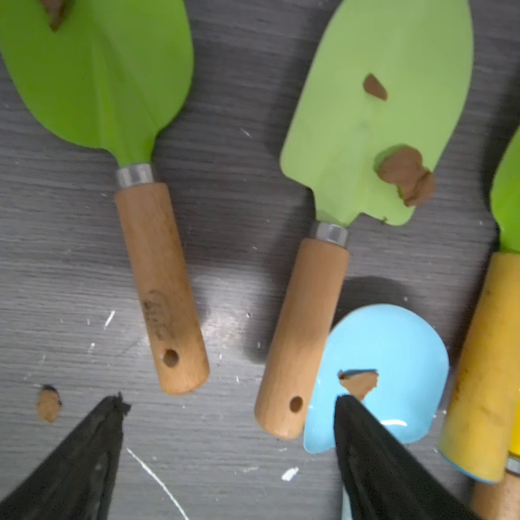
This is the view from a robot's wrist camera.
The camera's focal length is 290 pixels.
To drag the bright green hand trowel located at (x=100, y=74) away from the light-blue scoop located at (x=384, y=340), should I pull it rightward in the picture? No.
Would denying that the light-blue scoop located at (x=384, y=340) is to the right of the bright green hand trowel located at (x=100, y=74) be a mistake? Yes.
